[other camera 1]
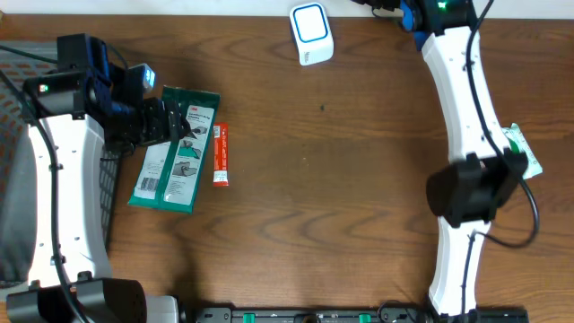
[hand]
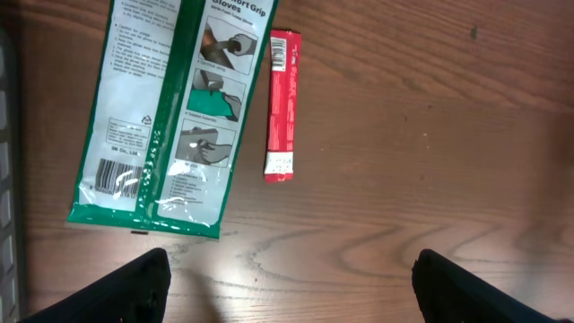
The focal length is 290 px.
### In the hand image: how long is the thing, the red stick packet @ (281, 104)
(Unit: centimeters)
~15.8 centimetres

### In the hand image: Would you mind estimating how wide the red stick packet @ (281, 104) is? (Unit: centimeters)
~3.0 centimetres

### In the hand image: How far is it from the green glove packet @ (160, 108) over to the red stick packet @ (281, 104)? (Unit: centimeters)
~11.5 centimetres

